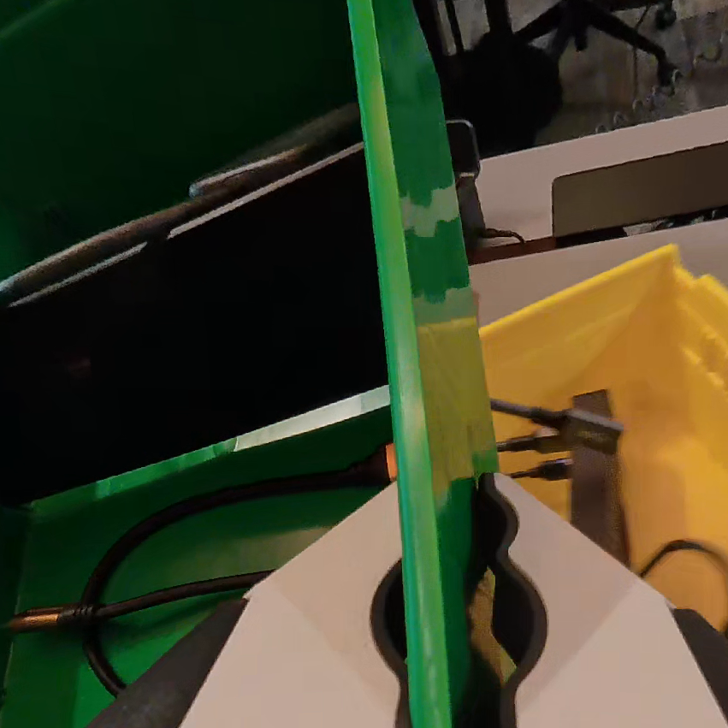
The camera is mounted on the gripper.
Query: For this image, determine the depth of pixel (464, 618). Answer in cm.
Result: approx. 9.6 centimeters
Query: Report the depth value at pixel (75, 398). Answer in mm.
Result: approx. 227 millimeters
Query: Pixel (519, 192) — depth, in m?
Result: approx. 0.698 meters
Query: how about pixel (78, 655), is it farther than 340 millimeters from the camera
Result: no
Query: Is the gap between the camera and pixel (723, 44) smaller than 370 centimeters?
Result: yes
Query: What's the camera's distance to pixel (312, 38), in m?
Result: approx. 0.285 meters
